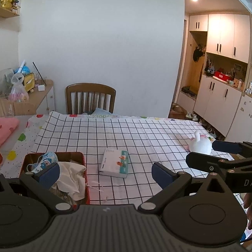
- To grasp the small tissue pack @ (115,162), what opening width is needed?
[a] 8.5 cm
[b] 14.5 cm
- a
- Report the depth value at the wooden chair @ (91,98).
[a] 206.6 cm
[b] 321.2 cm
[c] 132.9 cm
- c
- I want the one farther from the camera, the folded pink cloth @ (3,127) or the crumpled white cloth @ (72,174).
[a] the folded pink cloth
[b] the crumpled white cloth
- a
